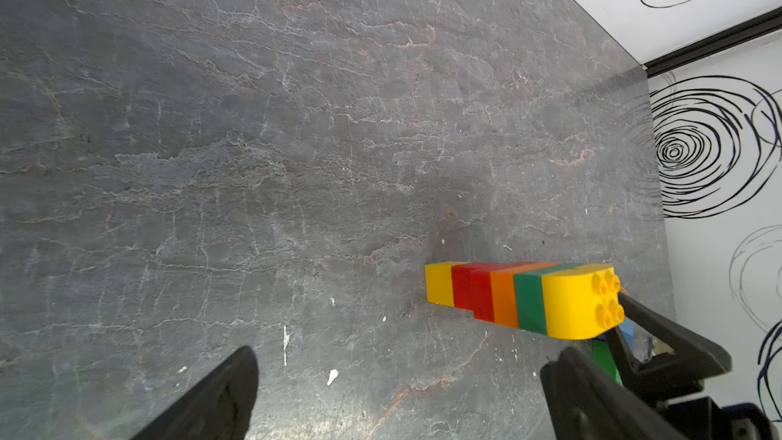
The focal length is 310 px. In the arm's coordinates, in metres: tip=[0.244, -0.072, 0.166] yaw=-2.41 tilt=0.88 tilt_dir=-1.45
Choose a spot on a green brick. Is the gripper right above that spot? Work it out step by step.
Green brick: pixel (527, 281)
Spot straight below the gripper: (282, 299)
Error right in the picture: about 0.110 m
Error up in the picture: about 0.014 m
Picture right, in the arm's axes = (cos(yaw), sin(yaw)) = (cos(-2.41), sin(-2.41)) = (-0.744, -0.668)
Picture up, in the arm's axes = (-sin(yaw), cos(yaw)) = (0.668, -0.744)
Move = error right * picture right + error up * picture up = 0.110 * (-0.744, -0.668) + 0.014 * (0.668, -0.744) = (-0.072, -0.084) m
Target = tip + move = (0.244, -0.072) + (-0.072, -0.084) = (0.172, -0.156) m
Distance to move = sqrt((-0.072)^2 + (-0.084)^2) = 0.111 m
Lined up (within 0.02 m)? 0.111 >= 0.02, so no
